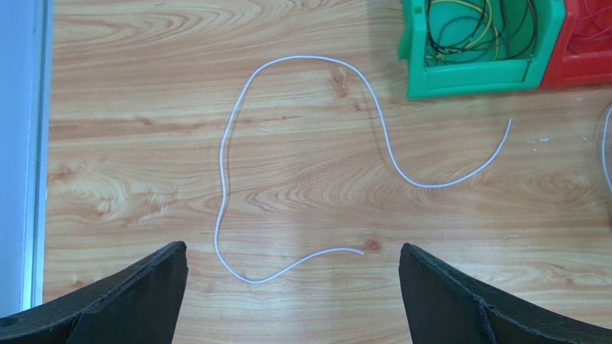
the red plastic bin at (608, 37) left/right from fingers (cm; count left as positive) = -30.9
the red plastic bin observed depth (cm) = 37.9
